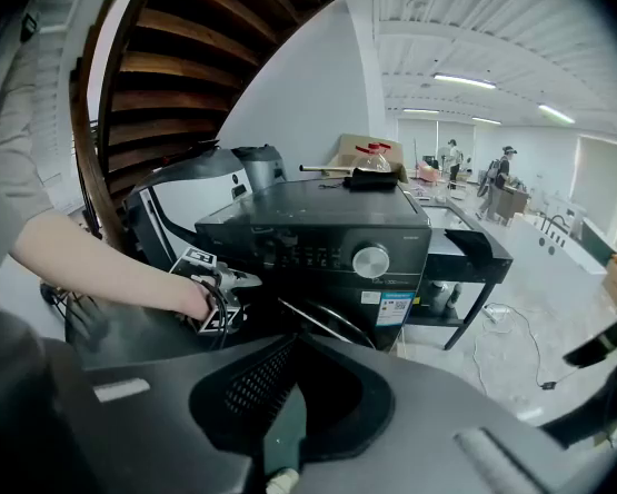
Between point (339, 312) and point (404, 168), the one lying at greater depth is point (404, 168).
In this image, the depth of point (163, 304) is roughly 0.184 metres.
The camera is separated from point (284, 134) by 1.444 metres.
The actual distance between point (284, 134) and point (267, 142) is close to 0.200 metres.
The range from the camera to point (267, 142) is 1.522 metres.
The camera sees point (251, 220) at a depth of 0.357 metres.
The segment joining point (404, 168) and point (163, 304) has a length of 1.437 metres.
